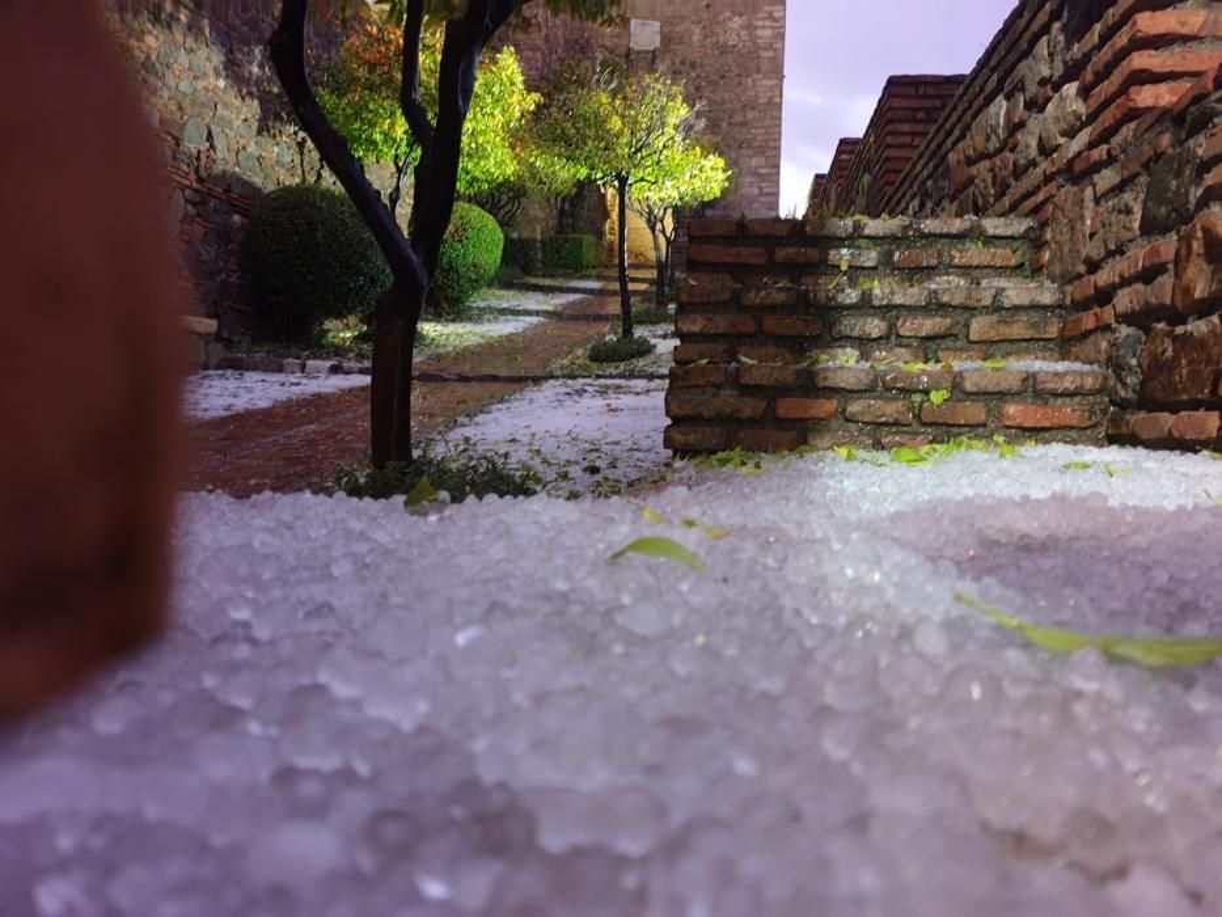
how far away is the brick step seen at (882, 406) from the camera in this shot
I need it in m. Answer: approximately 2.07 m
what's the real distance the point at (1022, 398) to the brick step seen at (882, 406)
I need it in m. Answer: approximately 0.28 m
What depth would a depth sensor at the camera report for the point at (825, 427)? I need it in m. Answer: approximately 2.10 m
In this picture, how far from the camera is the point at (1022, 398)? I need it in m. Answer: approximately 2.06 m
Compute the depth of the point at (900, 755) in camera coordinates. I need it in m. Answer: approximately 0.88 m
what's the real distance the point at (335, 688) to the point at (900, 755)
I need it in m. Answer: approximately 0.50 m
